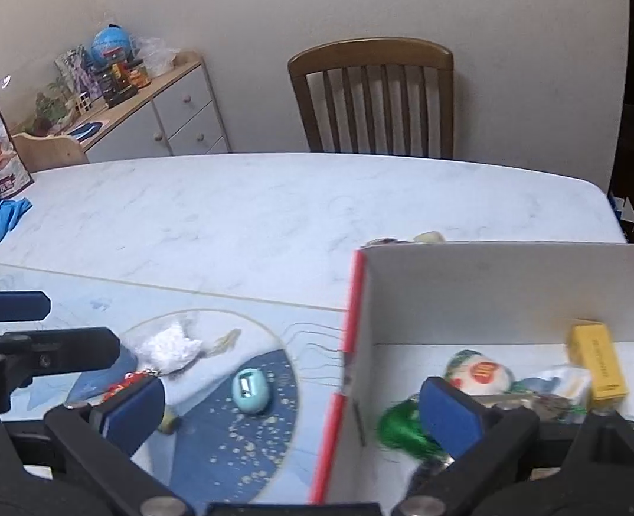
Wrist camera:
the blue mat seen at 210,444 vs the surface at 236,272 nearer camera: The blue mat seen at 210,444
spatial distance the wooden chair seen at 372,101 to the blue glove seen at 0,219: 100.9 centimeters
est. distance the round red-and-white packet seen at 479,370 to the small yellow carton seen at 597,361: 10.5 centimeters
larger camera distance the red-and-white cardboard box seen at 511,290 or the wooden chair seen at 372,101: The wooden chair
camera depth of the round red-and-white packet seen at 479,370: 28.8 centimeters
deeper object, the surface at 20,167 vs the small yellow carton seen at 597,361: The surface at 20,167
